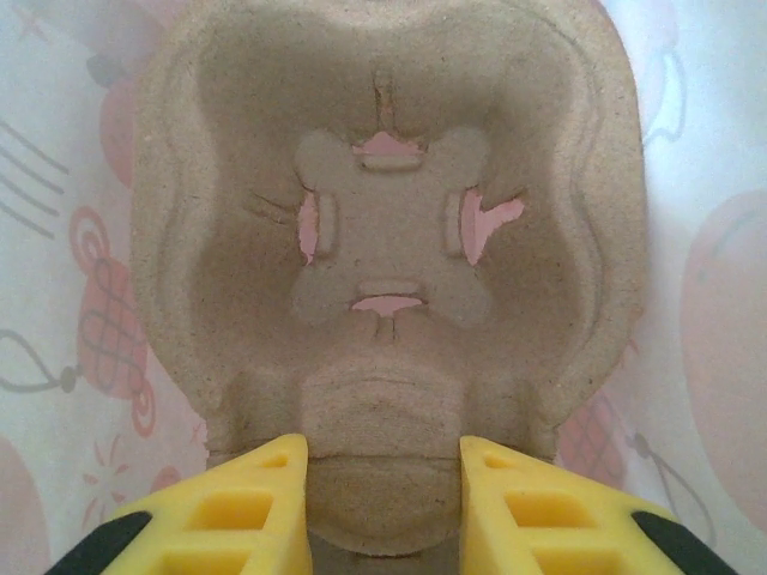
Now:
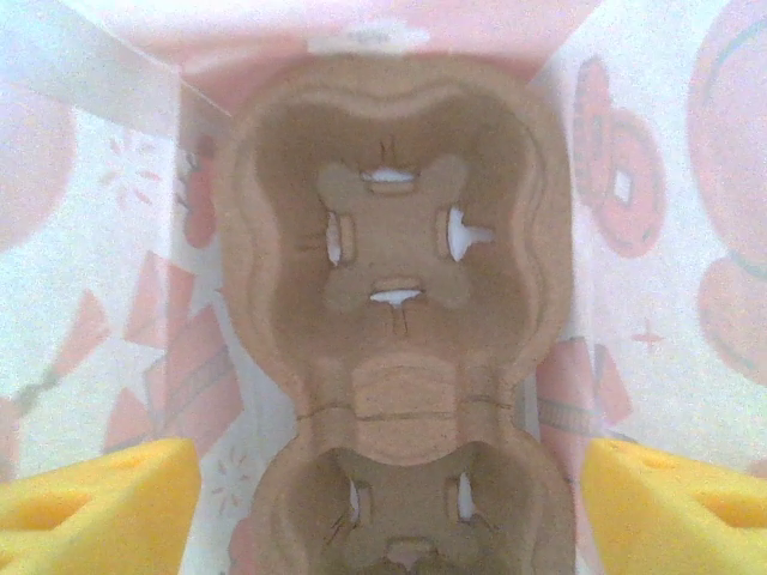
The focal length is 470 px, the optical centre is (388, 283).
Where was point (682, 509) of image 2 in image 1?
on the gripper
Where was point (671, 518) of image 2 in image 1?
on the gripper
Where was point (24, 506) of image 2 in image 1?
on the gripper
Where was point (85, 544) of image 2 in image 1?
on the gripper
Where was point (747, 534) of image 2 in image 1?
on the gripper
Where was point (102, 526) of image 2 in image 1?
on the gripper
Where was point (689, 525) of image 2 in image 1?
on the gripper
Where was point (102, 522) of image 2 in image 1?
on the gripper
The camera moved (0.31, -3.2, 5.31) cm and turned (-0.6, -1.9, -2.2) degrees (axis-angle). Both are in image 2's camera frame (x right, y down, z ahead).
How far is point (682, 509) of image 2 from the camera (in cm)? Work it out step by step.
Match in image 1: it moves with the camera, so can't triangulate
Depth ~ 6.4 cm
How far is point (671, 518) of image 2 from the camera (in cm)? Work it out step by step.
Match in image 1: it moves with the camera, so can't triangulate
Depth ~ 6.6 cm
